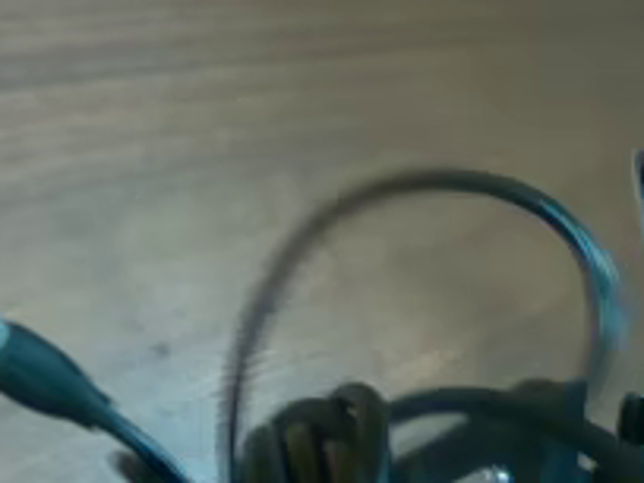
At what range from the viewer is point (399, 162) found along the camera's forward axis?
466mm

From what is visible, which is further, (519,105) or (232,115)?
(519,105)

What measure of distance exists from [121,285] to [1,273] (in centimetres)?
4.1

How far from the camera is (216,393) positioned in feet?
1.15

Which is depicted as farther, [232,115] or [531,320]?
[531,320]

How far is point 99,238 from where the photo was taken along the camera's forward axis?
1.132 feet

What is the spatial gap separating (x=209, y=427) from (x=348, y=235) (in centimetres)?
11.5

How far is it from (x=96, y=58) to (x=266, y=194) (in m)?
0.08

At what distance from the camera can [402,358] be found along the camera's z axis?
41.9cm

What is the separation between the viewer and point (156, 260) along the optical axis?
0.36m

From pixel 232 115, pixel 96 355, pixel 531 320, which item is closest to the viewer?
pixel 96 355

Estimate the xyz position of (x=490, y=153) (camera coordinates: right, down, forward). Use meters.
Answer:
(0.084, -0.043, 0.517)

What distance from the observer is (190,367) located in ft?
1.14

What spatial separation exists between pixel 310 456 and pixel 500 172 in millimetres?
421

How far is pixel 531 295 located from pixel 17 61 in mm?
262

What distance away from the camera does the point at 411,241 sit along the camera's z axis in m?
0.45

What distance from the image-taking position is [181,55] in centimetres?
40.3

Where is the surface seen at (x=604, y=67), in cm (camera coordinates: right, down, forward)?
(17.0, -10.3, 63.0)

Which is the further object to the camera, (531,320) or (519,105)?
(519,105)

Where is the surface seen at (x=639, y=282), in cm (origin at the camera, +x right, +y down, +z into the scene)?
(17.5, 2.3, 56.4)

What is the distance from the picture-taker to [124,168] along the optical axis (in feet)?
1.19

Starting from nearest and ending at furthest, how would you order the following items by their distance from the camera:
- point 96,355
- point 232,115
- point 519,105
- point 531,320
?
point 96,355
point 232,115
point 531,320
point 519,105

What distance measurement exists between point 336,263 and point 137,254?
0.09m
